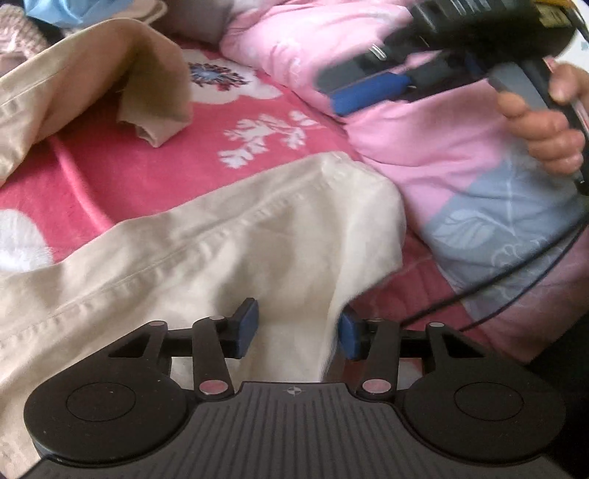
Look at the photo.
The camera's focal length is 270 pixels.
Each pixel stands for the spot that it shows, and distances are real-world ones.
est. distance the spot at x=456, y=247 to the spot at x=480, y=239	2.8 centimetres
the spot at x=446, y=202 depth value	25.1 centimetres
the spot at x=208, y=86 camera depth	32.3 centimetres
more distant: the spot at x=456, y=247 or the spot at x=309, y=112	The spot at x=309, y=112
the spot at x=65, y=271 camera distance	11.8 centimetres
